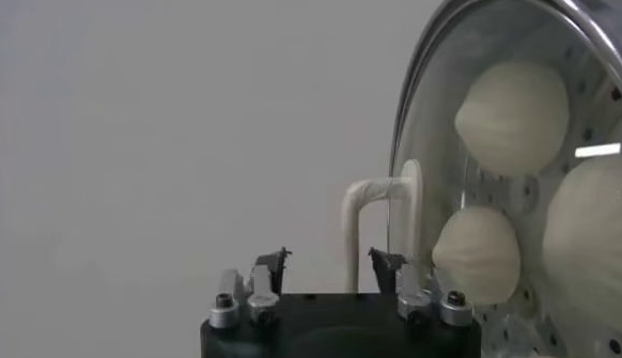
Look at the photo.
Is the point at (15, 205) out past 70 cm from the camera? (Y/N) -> N
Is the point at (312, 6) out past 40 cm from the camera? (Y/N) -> Y
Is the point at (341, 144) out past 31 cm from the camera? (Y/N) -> Y
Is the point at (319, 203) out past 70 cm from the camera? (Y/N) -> N
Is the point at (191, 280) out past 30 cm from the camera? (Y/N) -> Y
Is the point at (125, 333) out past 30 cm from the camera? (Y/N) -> Y
